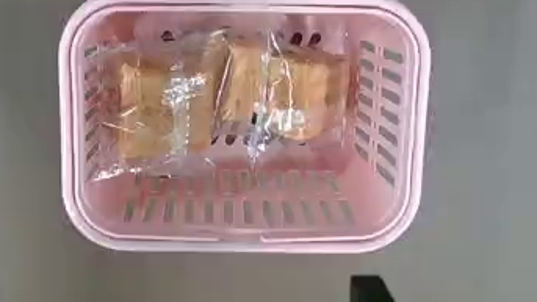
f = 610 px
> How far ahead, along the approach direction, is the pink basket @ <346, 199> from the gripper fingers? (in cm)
32 centimetres
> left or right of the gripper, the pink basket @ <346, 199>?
Right
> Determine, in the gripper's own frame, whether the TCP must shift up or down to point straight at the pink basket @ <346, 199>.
Down
